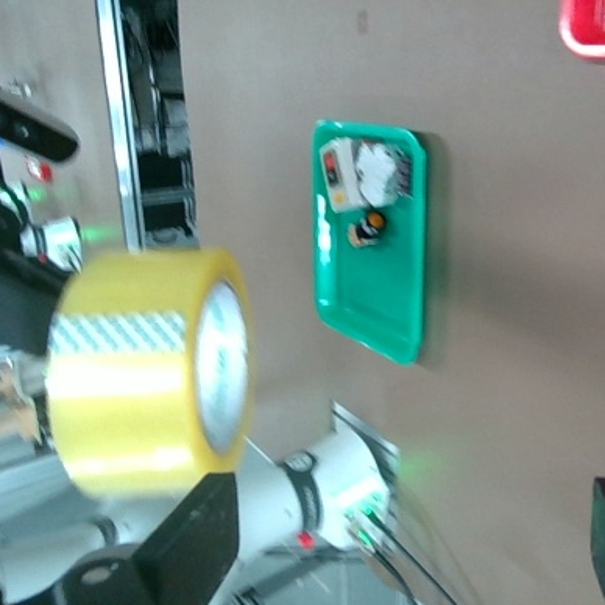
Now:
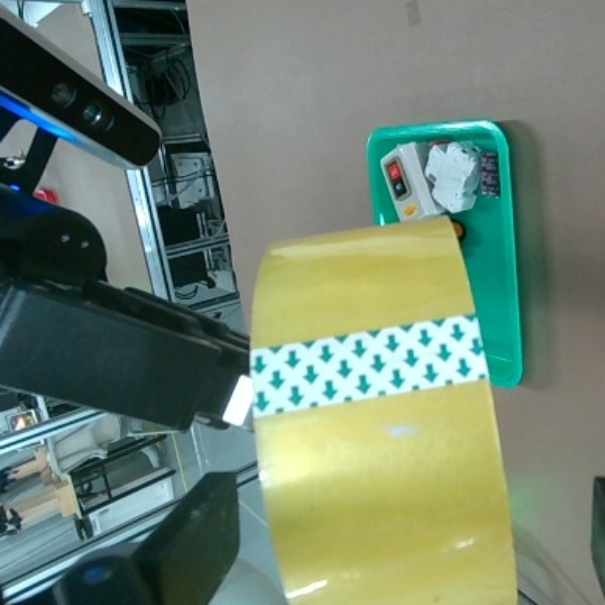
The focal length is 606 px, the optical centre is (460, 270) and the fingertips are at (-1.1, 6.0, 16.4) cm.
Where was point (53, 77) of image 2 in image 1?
out of view
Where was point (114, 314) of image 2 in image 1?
[6, 279]
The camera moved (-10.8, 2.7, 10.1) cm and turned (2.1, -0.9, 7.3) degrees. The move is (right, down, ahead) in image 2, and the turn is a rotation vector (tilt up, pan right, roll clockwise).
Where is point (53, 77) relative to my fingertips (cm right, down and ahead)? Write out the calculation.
Match in image 1: out of view, so can't triangulate
Depth by eye ≈ 22.1 cm
Right of the camera ≈ -15.1 cm
Down from the camera ≈ -7.2 cm
Offset = (right, down, depth) - fingertips = (-15.1, -7.2, 22.1) - (-1.1, 6.0, 16.4) = (-14.0, -13.2, 5.7) cm
Between the fingers? no
